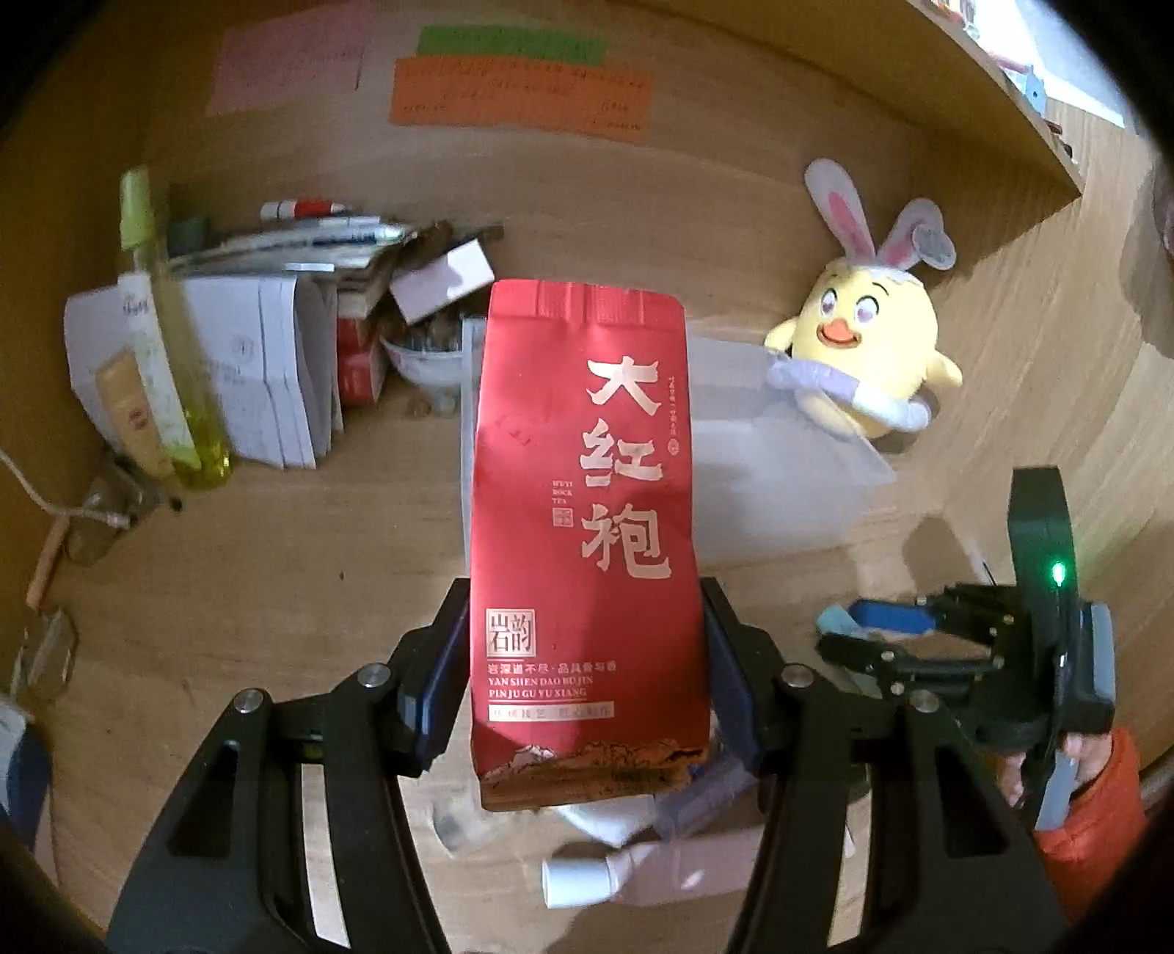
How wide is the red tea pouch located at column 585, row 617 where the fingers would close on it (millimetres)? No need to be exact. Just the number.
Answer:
51
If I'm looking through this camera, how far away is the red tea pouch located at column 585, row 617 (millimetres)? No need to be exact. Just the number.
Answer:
93
